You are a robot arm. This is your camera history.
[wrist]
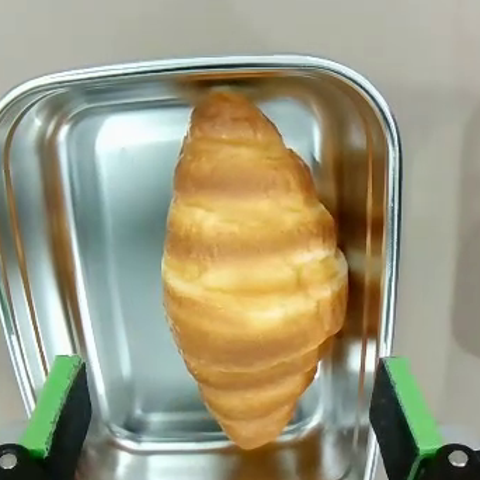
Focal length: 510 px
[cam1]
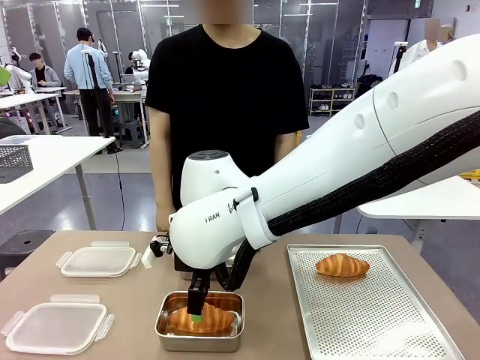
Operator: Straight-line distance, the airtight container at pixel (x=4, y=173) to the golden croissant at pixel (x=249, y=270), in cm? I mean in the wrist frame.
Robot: Approximately 8.4 centimeters
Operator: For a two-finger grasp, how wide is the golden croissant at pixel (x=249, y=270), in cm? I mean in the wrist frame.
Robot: Approximately 6.5 centimeters
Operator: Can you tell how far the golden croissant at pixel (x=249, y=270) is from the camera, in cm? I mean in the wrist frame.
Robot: Approximately 16.2 centimeters
